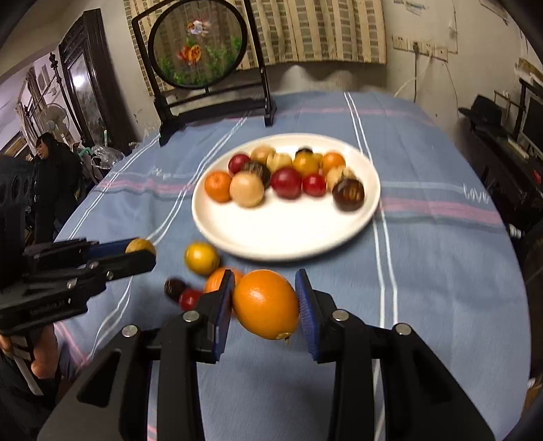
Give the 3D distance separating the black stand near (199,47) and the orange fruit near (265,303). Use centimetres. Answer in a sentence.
The actual distance between the black stand near (199,47) and the orange fruit near (265,303) is close to 62.6 cm.
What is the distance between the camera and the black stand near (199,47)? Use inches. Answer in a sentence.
Measured from the camera, the black stand near (199,47) is 16.1 in away.
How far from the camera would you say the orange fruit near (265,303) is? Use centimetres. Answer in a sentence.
In camera coordinates, the orange fruit near (265,303) has a depth of 9.3 cm.
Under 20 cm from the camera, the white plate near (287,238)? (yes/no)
No.
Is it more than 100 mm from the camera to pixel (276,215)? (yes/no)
Yes.
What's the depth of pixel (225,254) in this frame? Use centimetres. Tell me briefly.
The distance between the lens and pixel (225,254) is 24.7 cm.
